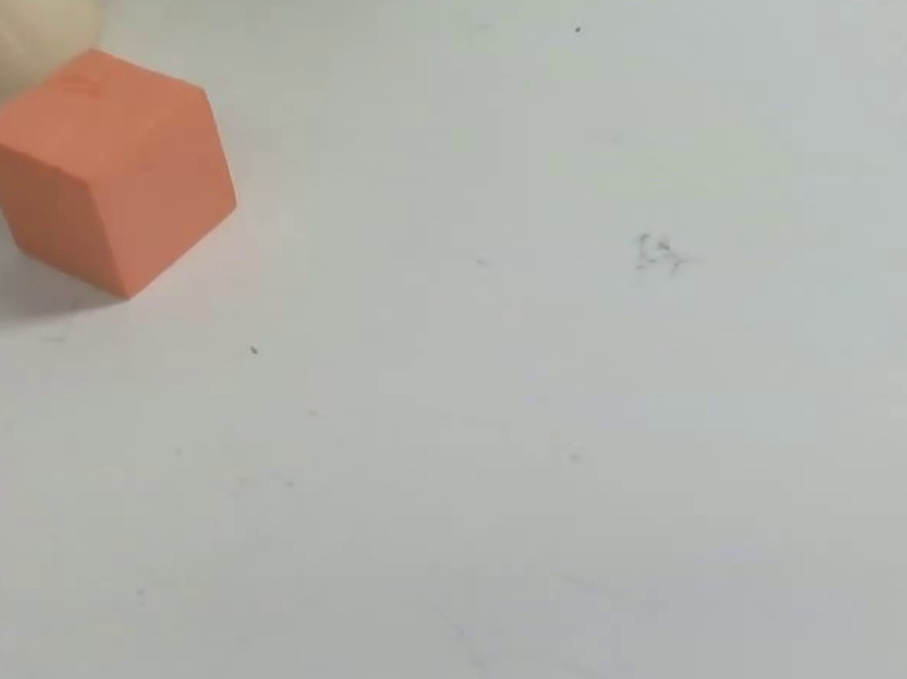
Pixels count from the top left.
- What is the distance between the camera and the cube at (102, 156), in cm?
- It's about 28.2 centimetres away.
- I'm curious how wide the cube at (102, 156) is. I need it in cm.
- Close to 5.3 centimetres.
